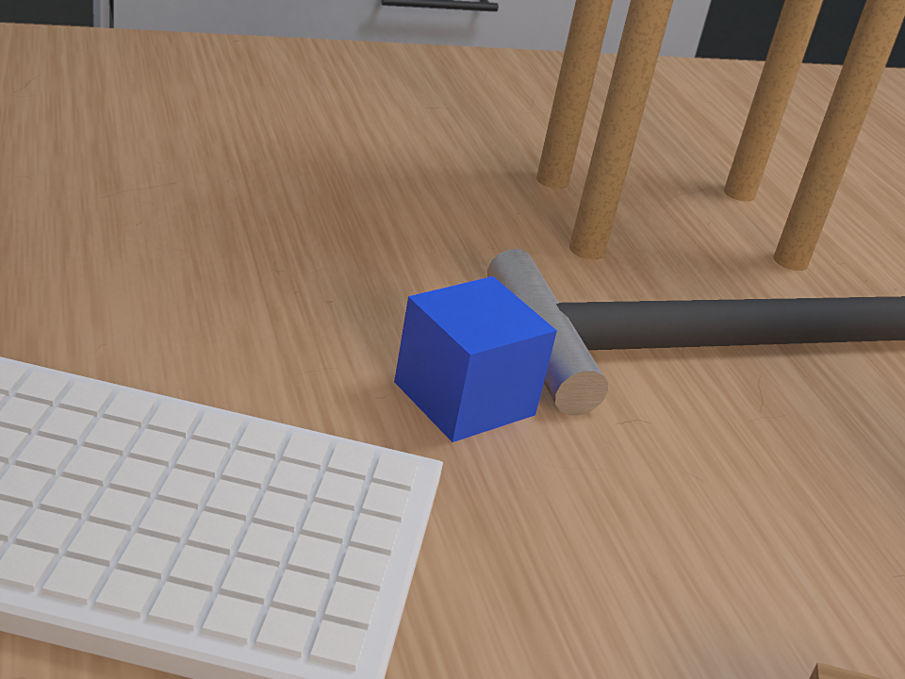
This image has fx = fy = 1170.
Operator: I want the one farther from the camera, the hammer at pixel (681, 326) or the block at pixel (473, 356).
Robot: The hammer.
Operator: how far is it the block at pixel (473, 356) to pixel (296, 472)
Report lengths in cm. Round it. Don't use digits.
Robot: Nine centimetres.
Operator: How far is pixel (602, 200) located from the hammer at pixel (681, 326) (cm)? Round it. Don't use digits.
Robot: Ten centimetres.
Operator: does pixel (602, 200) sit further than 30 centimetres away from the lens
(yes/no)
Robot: Yes.
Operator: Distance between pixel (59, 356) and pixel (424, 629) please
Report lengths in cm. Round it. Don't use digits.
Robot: Twenty-two centimetres.
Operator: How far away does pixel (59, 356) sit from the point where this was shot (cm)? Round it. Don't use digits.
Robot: Fifty-three centimetres.
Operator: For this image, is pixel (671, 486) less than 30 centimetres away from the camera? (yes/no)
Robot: No.
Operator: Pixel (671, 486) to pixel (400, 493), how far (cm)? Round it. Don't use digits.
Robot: Thirteen centimetres.
